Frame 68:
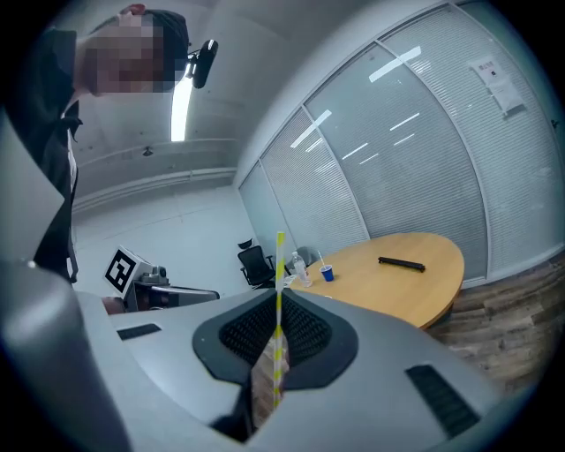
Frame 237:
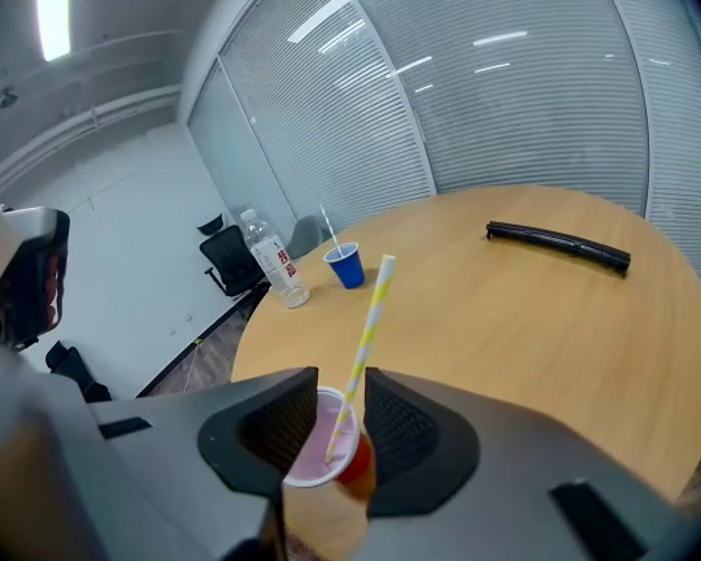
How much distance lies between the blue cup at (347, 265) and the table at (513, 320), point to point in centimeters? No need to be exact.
Around 28 centimeters

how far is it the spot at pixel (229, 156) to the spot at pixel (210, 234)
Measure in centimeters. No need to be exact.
Around 102 centimeters

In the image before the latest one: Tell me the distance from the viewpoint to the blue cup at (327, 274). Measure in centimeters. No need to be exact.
Around 71 centimeters

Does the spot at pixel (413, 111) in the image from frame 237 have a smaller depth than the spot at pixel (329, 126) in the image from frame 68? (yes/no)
Yes

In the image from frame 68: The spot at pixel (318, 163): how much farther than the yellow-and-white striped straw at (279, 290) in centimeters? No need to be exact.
Around 131 centimeters

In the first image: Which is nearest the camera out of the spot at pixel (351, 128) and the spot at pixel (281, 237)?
The spot at pixel (281, 237)

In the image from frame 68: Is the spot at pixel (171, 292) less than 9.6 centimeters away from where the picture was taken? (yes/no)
No

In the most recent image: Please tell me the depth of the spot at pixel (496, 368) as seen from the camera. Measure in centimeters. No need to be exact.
Around 17 centimeters

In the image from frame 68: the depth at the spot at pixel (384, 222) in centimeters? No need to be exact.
Around 105 centimeters

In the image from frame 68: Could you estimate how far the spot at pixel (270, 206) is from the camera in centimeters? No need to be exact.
Around 230 centimeters

